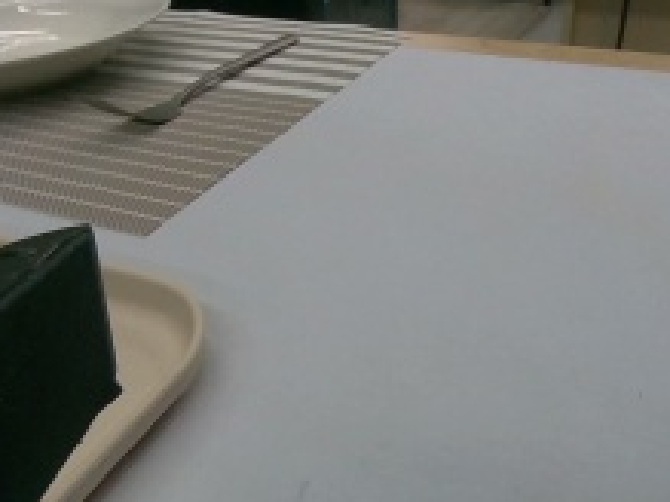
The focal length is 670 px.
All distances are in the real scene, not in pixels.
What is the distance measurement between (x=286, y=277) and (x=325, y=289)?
0.017 metres

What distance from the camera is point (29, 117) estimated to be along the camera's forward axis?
39.3 cm

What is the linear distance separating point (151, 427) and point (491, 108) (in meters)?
0.246

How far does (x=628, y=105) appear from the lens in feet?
1.126

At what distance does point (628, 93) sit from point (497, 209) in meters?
0.150

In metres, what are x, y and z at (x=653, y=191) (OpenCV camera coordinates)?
(0.133, -0.025, 0.268)

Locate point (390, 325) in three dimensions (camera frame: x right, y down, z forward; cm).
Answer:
(1.8, 2.4, 21.3)

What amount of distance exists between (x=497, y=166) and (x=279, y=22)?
291 mm

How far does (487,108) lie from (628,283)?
0.160 metres

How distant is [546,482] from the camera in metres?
0.158

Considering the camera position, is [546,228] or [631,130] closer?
[546,228]

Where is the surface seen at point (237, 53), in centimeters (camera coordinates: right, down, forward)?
(-6.6, -13.5, 46.4)

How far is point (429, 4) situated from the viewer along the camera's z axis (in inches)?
124.00

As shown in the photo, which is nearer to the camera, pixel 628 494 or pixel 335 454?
pixel 628 494

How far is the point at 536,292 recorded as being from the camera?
0.220m

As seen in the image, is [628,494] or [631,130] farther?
[631,130]

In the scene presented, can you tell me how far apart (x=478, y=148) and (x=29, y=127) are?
24.6 centimetres

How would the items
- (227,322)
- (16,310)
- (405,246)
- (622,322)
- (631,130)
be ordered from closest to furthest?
(16,310)
(622,322)
(227,322)
(405,246)
(631,130)

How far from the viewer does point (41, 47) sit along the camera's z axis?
1.587ft

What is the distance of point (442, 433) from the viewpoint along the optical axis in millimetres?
175

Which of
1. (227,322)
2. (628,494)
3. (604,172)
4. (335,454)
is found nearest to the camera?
(628,494)

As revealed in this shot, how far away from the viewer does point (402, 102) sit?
37.0cm

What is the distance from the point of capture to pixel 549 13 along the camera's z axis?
9.499 ft
